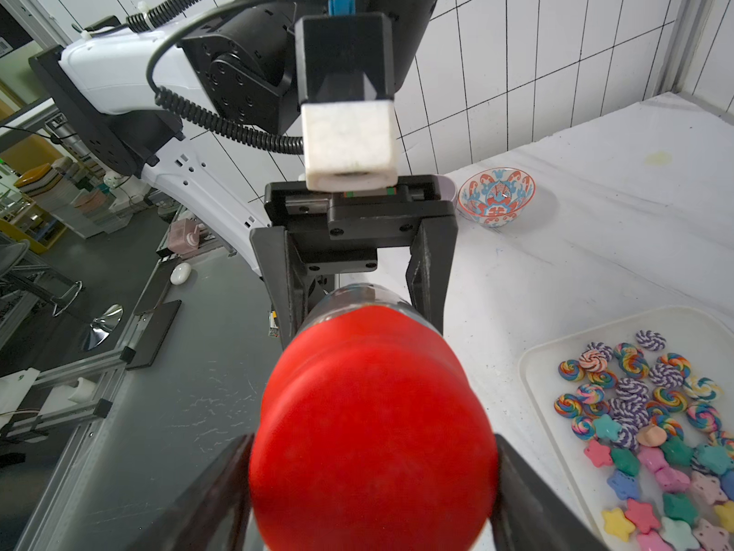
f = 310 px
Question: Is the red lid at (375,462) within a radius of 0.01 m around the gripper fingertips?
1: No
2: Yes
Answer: 1

